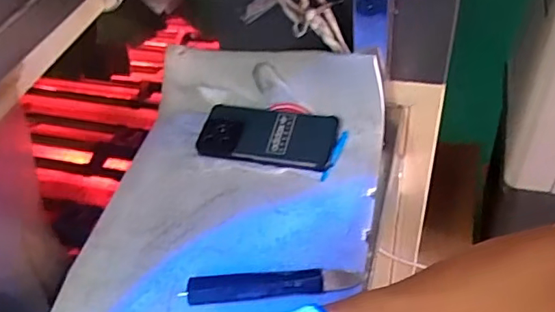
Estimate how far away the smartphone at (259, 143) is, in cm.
64.0
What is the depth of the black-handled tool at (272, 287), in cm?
51.2
